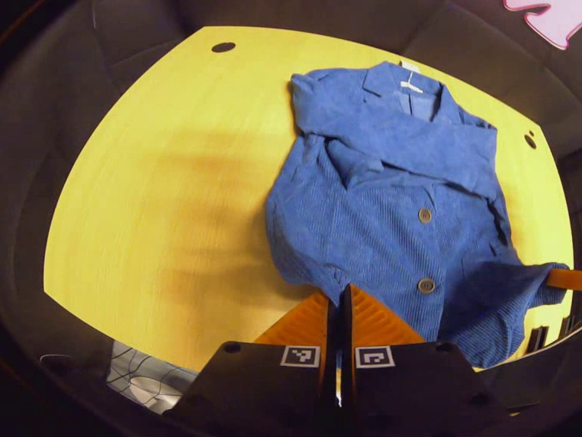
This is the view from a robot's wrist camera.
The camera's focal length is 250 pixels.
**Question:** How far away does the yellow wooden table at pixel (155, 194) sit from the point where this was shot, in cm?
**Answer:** The camera is 31.1 cm from the yellow wooden table at pixel (155, 194).

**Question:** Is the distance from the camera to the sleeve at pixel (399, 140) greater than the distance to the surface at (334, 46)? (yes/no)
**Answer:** No.

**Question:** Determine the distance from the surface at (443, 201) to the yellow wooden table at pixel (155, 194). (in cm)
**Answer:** It comes to 42.6 cm.

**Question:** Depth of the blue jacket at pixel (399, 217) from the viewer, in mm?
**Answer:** I'd estimate 301 mm.

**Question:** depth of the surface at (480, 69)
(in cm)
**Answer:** I'd estimate 38.0 cm.

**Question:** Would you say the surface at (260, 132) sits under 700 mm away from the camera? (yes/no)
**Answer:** Yes.

